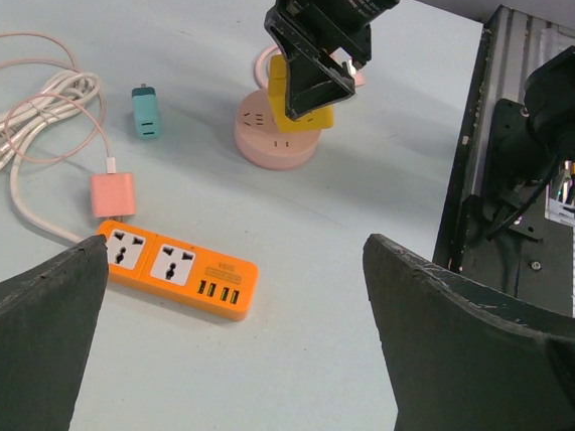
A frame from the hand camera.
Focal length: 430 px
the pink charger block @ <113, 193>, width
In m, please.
0.042 meters
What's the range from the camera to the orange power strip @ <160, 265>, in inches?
15.8 inches
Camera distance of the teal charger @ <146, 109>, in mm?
479 millimeters
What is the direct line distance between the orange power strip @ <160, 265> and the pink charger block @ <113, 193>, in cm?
8.8 centimeters
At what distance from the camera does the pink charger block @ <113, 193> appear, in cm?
42.9 centimeters
